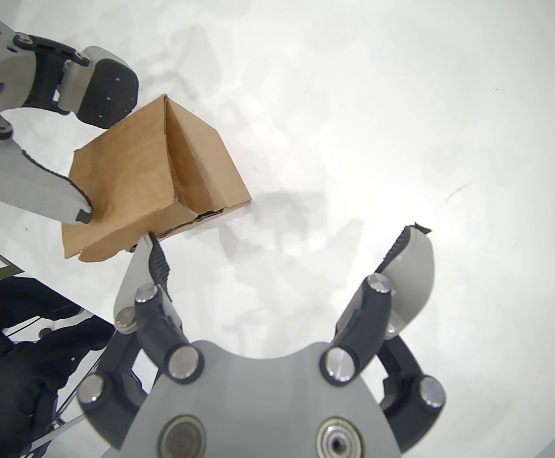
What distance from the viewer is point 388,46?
167 millimetres

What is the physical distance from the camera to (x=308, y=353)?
61 millimetres

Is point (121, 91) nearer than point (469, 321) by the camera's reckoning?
Yes

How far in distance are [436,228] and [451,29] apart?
0.180 m

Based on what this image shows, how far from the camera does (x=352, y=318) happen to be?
74mm

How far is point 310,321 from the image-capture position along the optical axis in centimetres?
22.5

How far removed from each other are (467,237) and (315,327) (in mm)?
179

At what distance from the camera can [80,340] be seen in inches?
25.64

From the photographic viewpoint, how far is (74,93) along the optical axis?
13.7 centimetres

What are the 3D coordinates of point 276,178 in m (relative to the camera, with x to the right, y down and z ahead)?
(0.011, -0.043, 0.202)

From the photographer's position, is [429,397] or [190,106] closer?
[429,397]

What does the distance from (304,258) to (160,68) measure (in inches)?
9.42

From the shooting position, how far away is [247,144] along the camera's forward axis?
20.1cm

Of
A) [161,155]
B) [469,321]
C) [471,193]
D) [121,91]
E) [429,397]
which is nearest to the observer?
[429,397]

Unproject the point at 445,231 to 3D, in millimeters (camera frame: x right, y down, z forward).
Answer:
(175, 9, 187)

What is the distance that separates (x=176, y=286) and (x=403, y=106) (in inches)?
11.72

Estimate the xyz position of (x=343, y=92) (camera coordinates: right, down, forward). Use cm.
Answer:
(7.1, -11.8, 18.0)

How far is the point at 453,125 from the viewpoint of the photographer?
170mm

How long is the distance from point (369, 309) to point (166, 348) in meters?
0.070

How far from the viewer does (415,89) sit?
0.558ft

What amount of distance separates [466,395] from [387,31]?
0.399 m

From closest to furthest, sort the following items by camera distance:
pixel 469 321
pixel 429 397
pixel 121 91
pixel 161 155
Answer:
pixel 429 397 < pixel 161 155 < pixel 121 91 < pixel 469 321
